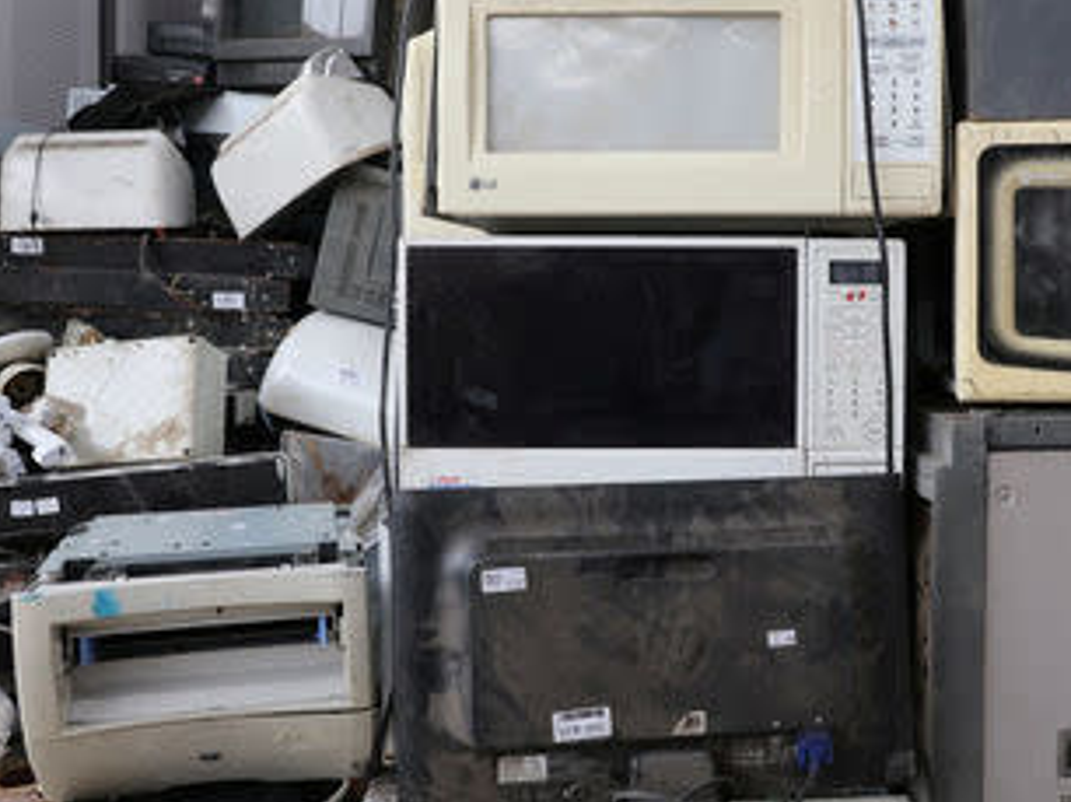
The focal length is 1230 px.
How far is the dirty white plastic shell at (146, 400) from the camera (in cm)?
202.5
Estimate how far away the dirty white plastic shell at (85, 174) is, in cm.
226.2
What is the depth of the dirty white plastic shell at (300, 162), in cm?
218.8
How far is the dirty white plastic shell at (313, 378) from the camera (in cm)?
213.3
